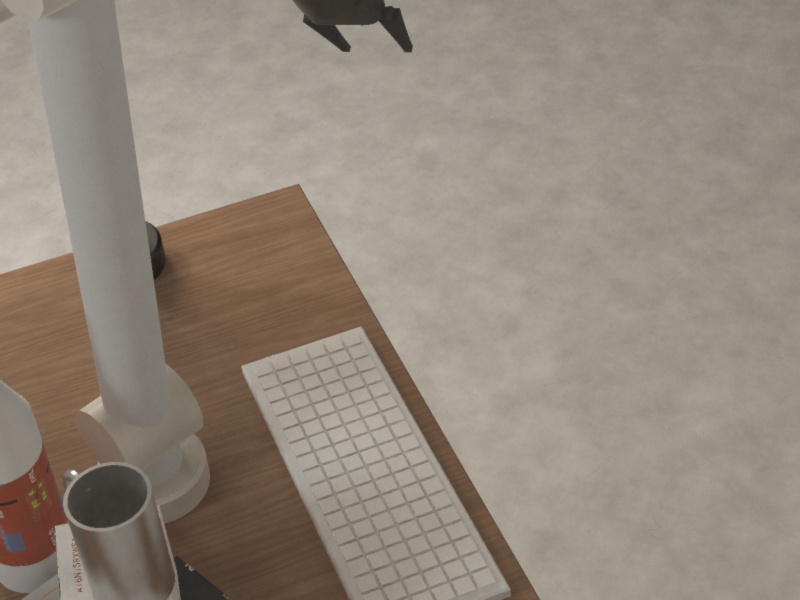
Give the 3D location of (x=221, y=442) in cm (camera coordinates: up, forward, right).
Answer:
(-13.8, 150.9, -17.3)

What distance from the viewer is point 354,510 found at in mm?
1418

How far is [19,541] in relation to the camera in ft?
4.405

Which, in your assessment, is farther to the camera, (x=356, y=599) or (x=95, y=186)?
(x=356, y=599)

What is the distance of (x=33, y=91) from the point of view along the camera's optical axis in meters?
3.004

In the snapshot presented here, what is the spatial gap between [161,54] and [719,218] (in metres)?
1.155

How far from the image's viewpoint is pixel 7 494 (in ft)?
4.265

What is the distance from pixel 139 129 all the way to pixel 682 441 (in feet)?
3.970

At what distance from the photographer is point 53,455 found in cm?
151.0

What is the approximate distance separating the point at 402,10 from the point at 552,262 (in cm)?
80.3

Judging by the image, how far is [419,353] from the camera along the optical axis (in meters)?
2.437

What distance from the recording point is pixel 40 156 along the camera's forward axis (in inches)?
112.42

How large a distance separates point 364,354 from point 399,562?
25.7 cm

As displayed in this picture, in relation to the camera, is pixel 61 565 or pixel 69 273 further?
pixel 69 273

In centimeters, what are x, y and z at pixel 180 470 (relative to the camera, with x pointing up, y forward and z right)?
(-15.8, 144.1, -20.3)

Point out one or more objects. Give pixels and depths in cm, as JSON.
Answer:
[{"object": "mug", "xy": [126, 546], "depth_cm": 114.3}]

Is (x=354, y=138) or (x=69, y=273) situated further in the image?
(x=354, y=138)

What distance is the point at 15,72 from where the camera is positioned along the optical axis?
3053 mm
